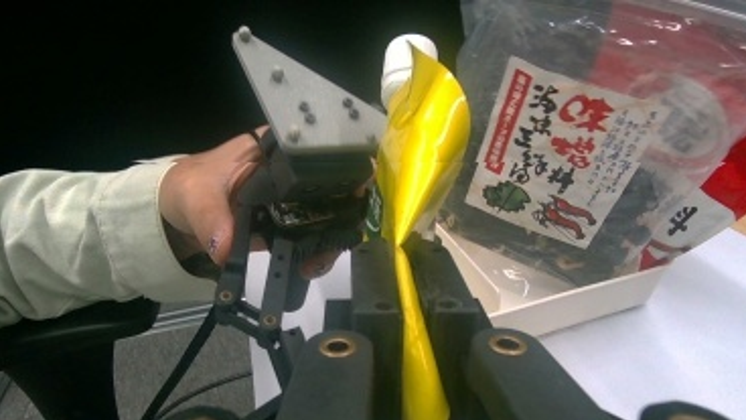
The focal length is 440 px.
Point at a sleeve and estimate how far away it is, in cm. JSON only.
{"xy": [49, 240], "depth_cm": 30.9}
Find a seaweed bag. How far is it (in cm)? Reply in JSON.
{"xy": [621, 86], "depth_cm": 26.5}
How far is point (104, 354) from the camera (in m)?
0.415
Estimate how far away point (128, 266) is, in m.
0.293
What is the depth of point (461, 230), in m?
0.391
